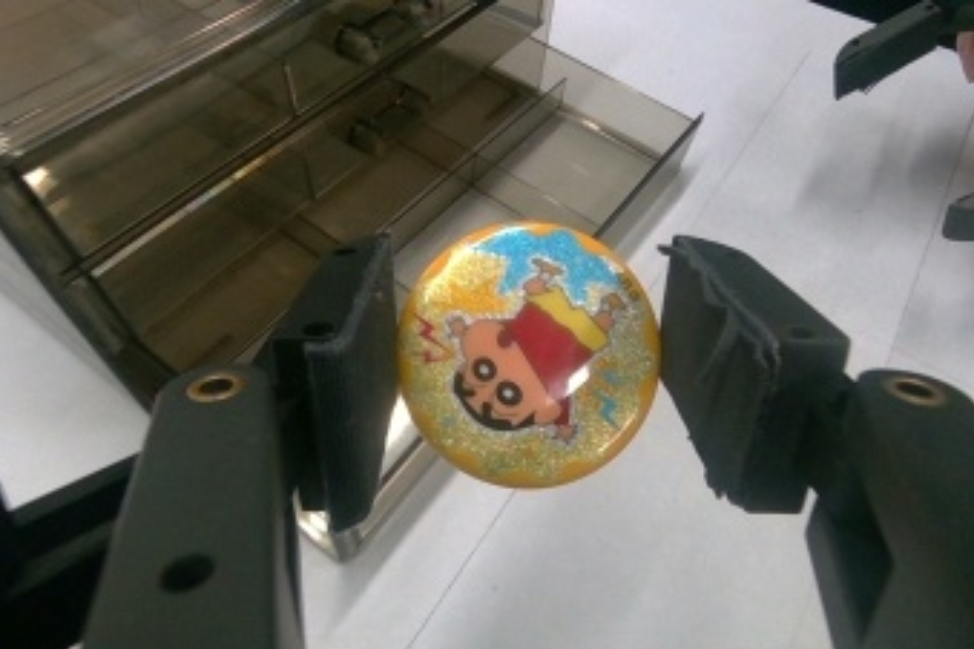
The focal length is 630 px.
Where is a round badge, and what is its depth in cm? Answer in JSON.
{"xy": [527, 323], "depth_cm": 9.3}
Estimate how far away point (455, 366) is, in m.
0.094
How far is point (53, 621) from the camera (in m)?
0.064
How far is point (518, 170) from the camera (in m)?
0.282
